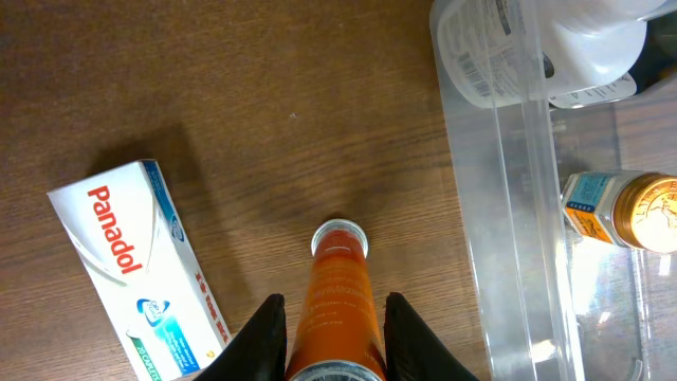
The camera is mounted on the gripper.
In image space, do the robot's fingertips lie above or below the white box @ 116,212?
below
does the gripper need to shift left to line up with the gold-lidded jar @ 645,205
nope
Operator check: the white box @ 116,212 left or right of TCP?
left
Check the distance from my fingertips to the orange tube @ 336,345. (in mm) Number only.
15
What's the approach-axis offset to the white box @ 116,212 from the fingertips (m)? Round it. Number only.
0.09
